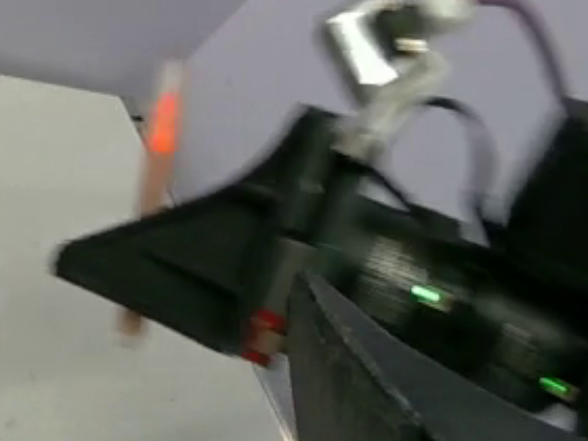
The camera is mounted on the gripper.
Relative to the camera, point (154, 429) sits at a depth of 693 millimeters.
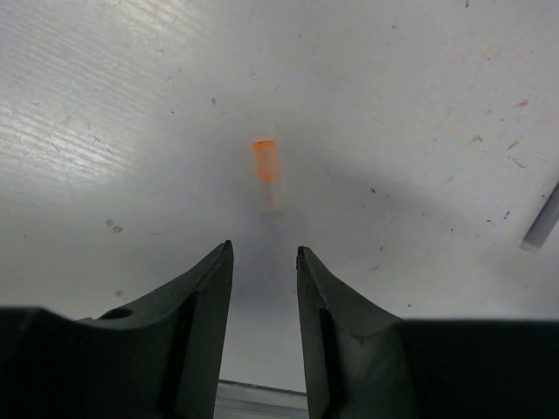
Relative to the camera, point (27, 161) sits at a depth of 162 millimeters.
